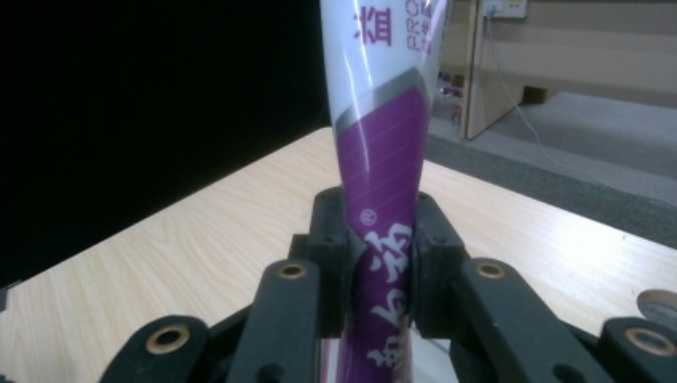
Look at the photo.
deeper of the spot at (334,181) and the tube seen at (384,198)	spot at (334,181)
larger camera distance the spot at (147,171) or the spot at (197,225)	spot at (147,171)
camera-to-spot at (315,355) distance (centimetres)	5.0
